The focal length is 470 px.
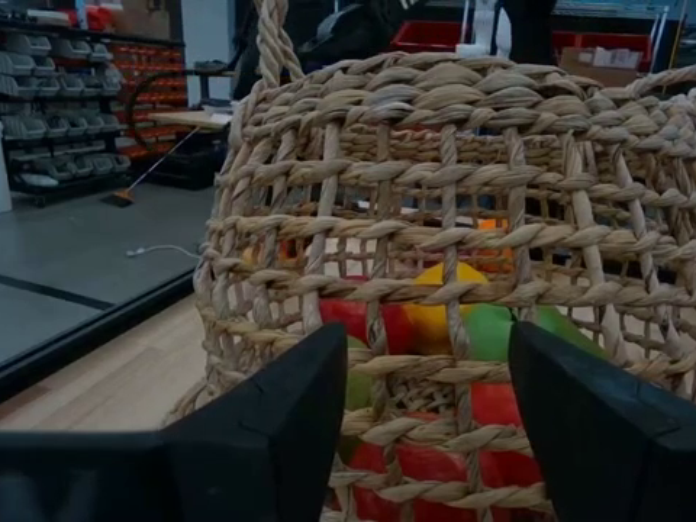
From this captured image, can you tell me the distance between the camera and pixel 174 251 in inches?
119.23

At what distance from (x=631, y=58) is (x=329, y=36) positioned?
290.7cm

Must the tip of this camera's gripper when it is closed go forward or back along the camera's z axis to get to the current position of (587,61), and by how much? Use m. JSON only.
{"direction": "forward", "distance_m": 2.544}

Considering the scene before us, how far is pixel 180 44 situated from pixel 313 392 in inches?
221.56

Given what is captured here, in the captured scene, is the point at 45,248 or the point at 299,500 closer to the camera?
the point at 299,500

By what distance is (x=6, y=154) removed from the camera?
11.782ft

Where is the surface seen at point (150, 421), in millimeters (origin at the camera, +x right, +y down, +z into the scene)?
(-140, 114, 347)

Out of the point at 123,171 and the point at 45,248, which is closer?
the point at 45,248

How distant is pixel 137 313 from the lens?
1.589ft

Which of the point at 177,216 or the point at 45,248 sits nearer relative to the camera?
the point at 45,248

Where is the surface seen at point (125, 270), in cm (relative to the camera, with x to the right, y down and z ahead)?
(-123.0, 5.3, 274.0)

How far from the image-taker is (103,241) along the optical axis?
3.129 m

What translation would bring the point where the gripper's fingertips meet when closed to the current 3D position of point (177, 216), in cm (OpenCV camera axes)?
(-129.7, -35.5, 358.7)

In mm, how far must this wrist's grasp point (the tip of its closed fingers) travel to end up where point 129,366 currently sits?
372

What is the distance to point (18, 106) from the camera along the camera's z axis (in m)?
3.631

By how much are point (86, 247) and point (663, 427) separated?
336.9cm

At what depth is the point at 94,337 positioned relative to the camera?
0.439m

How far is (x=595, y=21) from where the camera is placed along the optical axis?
3.833 m

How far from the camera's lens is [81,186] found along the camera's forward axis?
401.0 cm

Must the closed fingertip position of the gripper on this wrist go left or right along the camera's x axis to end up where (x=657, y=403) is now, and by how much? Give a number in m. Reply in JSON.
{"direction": "right", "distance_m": 0.024}

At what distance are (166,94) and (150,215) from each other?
5.730 feet

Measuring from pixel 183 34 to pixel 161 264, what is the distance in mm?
3270

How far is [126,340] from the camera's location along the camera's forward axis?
45.2 centimetres

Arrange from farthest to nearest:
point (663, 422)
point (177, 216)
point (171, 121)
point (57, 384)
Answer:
point (177, 216) → point (171, 121) → point (57, 384) → point (663, 422)

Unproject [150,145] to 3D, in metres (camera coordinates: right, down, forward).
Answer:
(-1.848, -1.086, 4.619)

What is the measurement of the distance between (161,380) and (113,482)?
0.390m

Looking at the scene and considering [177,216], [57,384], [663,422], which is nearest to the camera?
[663,422]
